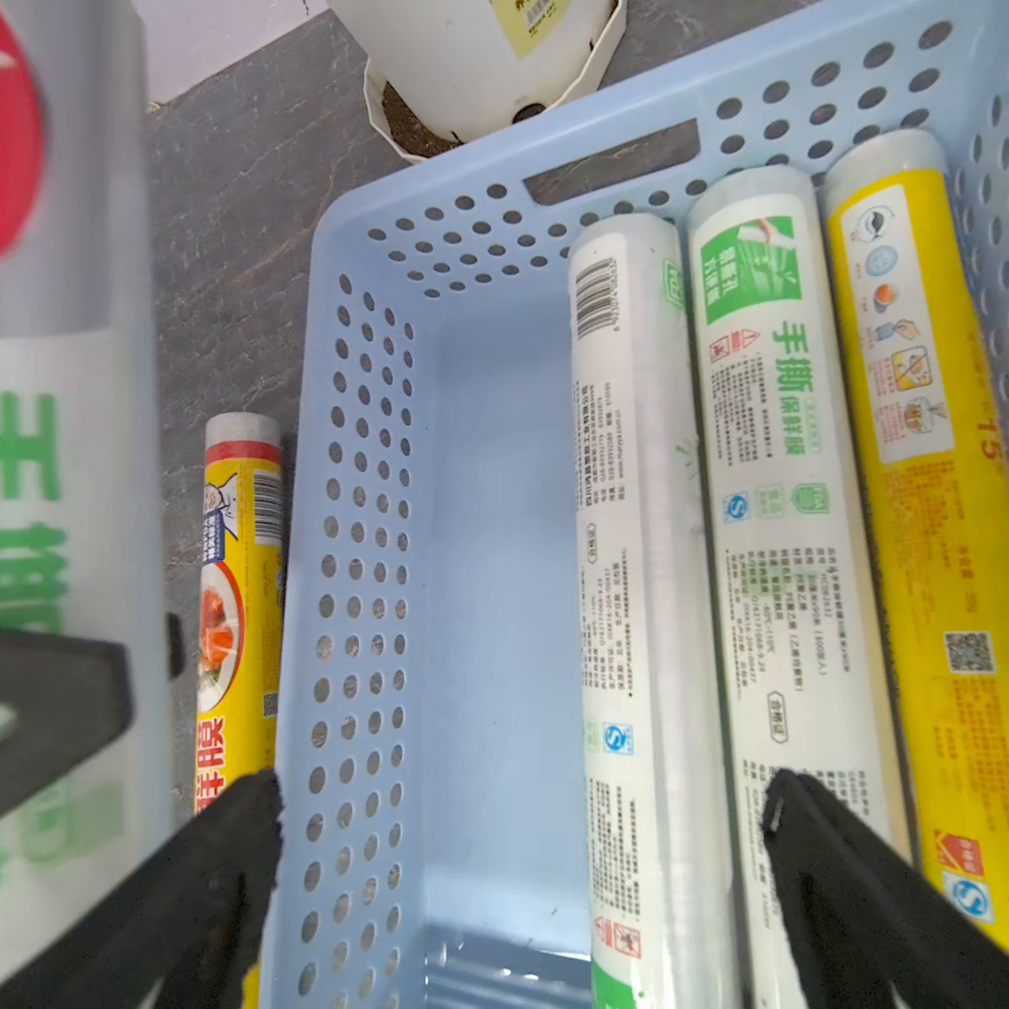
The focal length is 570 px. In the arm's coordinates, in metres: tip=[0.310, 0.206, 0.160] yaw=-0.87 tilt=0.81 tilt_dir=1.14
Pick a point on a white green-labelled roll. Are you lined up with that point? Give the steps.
White green-labelled roll: at (657, 789)
Going straight down, the gripper lands at: (641, 738)
Error right in the picture ≈ 0.004 m
Error up in the picture ≈ -0.014 m
Picture right, in the arm's axes = (cos(yaw), sin(yaw)) = (cos(-0.87), sin(-0.87)) = (0.645, -0.764)
Picture up, in the arm's axes = (-sin(yaw), cos(yaw)) = (0.764, 0.645)
Move = error right * picture right + error up * picture up = 0.004 * (0.645, -0.764) + (-0.014) * (0.764, 0.645) = (-0.008, -0.012) m
Goal = tip + move = (0.310, 0.206) + (-0.008, -0.012) = (0.302, 0.194) m
Length of the move = sqrt((-0.008)^2 + (-0.012)^2) = 0.014 m
Lined up (within 0.02 m)? 0.014 < 0.02, so yes
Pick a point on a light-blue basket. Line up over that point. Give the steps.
Light-blue basket: at (432, 874)
Going straight down, the gripper lands at: (641, 738)
Error right in the picture ≈ -0.107 m
Error up in the picture ≈ -0.065 m
Picture right, in the arm's axes = (cos(yaw), sin(yaw)) = (cos(-0.87), sin(-0.87)) = (0.645, -0.764)
Picture up, in the arm's axes = (-sin(yaw), cos(yaw)) = (0.764, 0.645)
Move = error right * picture right + error up * picture up = -0.107 * (0.645, -0.764) + (-0.065) * (0.764, 0.645) = (-0.119, 0.040) m
Goal = tip + move = (0.310, 0.206) + (-0.119, 0.040) = (0.191, 0.246) m
Length of the move = sqrt((-0.119)^2 + 0.040^2) = 0.126 m
Lined up already (within 0.02 m)? 0.126 >= 0.02, so no
